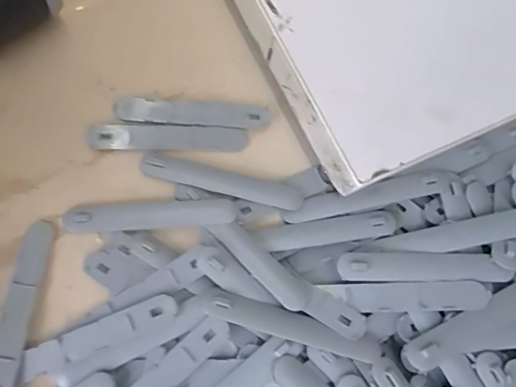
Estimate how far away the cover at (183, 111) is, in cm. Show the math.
Edges: (114, 108), (271, 117)
Physical span ≈ 9.7 cm
Span in pixels = √((271 − 114)² + (117 − 108)²) = 157 px
Focal length ≈ 420 px
Distance from the camera = focal length × physical span / span in pixels = 420 × 9.7 / 157 = 25.9 cm
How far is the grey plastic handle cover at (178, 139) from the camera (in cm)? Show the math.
Edges: (87, 136), (248, 141)
Physical span ≈ 9.7 cm
Span in pixels = √((248 − 87)² + (141 − 136)²) = 161 px
Distance from the camera = focal length × physical span / span in pixels = 420 × 9.7 / 161 = 25.3 cm
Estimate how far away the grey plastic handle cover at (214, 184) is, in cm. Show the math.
Edges: (141, 160), (303, 202)
Physical span ≈ 9.7 cm
Span in pixels = √((303 − 141)² + (202 − 160)²) = 167 px
Distance from the camera = focal length × physical span / span in pixels = 420 × 9.7 / 167 = 24.4 cm
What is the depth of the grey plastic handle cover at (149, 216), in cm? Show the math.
Edges: (61, 221), (237, 210)
Physical span ≈ 9.8 cm
Span in pixels = √((237 − 61)² + (221 − 210)²) = 176 px
Distance from the camera = focal length × physical span / span in pixels = 420 × 9.8 / 176 = 23.4 cm
